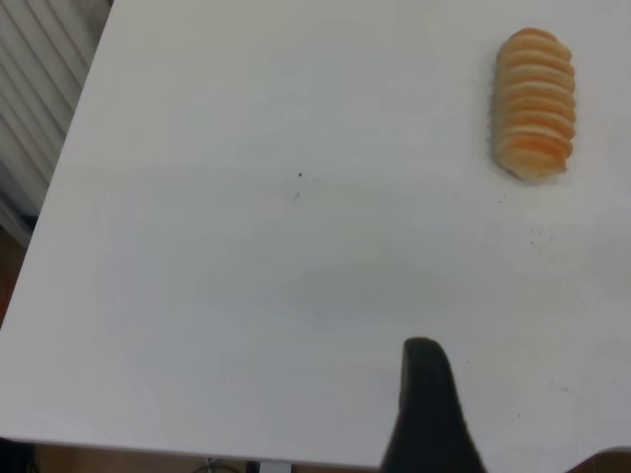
Operator: what is distance between the bread at pixel 533,103 and the point at 108,36
Robot: Roughly 40.6 centimeters.
Operator: what is distance of the bread at pixel 533,103 to the camera
Robot: Roughly 48.4 centimeters.
Operator: Range to the point at 549,144?
Robot: Roughly 47.0 centimeters.
Operator: Please report the distance between the lens and the point at 442,134.
Robot: Roughly 52.3 centimeters.
